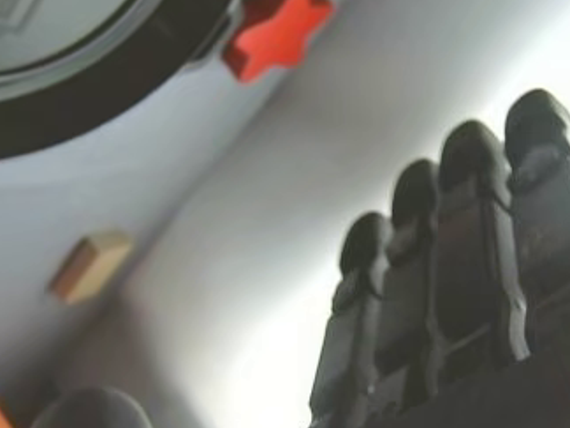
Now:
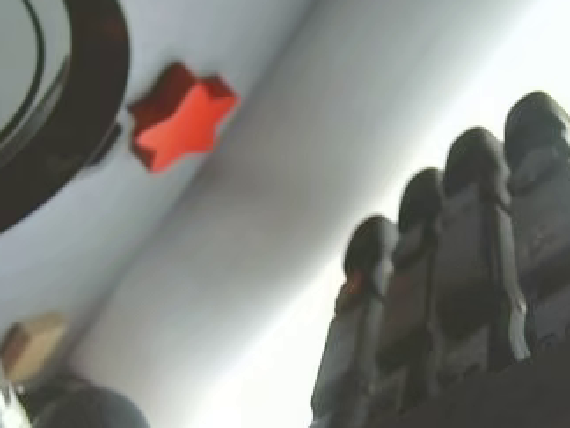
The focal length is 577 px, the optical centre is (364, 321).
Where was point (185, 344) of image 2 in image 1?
[245, 272]
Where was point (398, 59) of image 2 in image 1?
out of view
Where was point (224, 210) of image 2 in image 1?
[297, 134]
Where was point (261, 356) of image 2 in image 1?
[322, 288]
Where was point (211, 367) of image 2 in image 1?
[270, 297]
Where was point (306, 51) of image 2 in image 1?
out of view
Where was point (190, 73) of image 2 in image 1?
out of view
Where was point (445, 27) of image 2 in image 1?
out of view
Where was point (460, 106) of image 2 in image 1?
[560, 29]
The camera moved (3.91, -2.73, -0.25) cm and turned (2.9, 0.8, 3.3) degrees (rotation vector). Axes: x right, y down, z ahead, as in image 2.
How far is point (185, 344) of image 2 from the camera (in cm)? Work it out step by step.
Same point in image 1: (245, 272)
Lens distortion: small
Without the rotation = (245, 272) rotated by (-2.9, -0.8, -3.3) degrees = (235, 308)
Parallax in x = 235 - 185 = 50 px
Pixels from centre = 235 - 364 = -129 px
Depth = (focal length * move right - pixels from centre * move ahead) / parallax = (577 * 3.91 - (-129) * (-0.25)) / 50 = (2256.07 - 32.25) / 50 = 2223.82 / 50 = 44.5 cm
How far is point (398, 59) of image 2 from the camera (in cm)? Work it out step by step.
Same point in image 1: out of view, so can't triangulate
Depth by eye ≈ 32.2 cm
